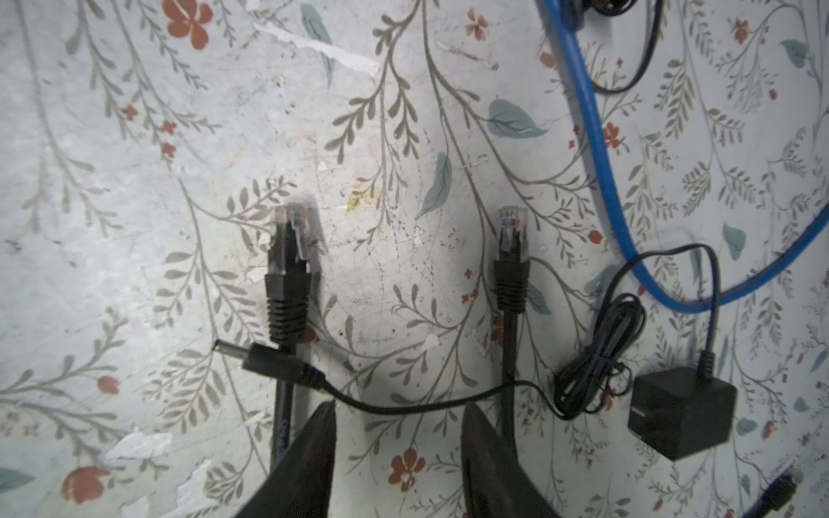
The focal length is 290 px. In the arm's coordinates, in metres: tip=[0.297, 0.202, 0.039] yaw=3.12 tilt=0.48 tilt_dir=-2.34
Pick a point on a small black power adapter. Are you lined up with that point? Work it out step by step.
Small black power adapter: pixel (679, 410)
Spot straight below the gripper: (372, 371)
Offset right in the picture ≈ 0.165 m
Offset up in the picture ≈ -0.038 m
Picture right, in the arm's axes = (cos(yaw), sin(yaw)) = (cos(3.12), sin(3.12)) = (-1.000, 0.022)
Picture up, in the arm's axes = (-sin(yaw), cos(yaw)) = (-0.022, -1.000)
Move = offset right × picture right + offset up × picture up = 0.165 × (-1.000, 0.022) + (-0.038) × (-0.022, -1.000) = (-0.164, 0.042) m
Goal = tip + move = (0.297, 0.202) + (-0.164, 0.042) = (0.133, 0.244) m
Distance to move = √((-0.164)² + 0.042²) = 0.169 m
Lined up (within 0.02 m)? 0.169 ≥ 0.02, so no
